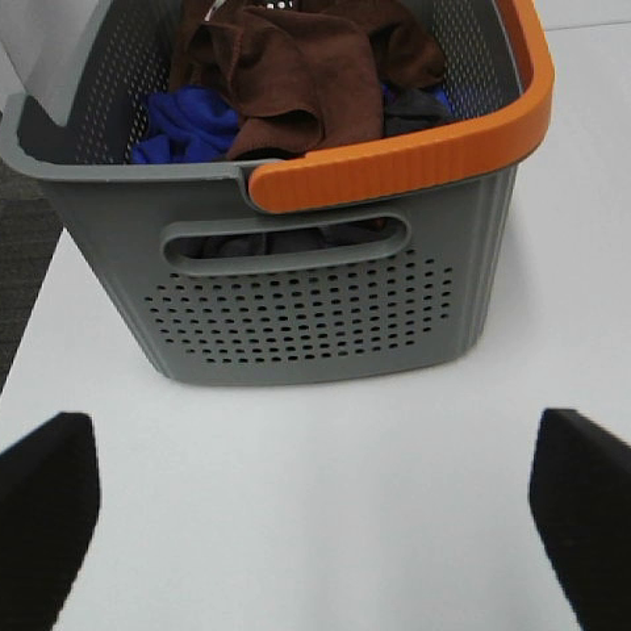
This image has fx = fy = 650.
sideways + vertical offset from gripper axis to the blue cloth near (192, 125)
left: 85 mm, then up: 13 mm

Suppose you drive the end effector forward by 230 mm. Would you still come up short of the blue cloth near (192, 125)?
yes

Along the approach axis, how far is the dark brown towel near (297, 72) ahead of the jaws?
approx. 369 mm

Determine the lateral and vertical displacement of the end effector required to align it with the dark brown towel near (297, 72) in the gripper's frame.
left: 6 mm, then up: 51 mm

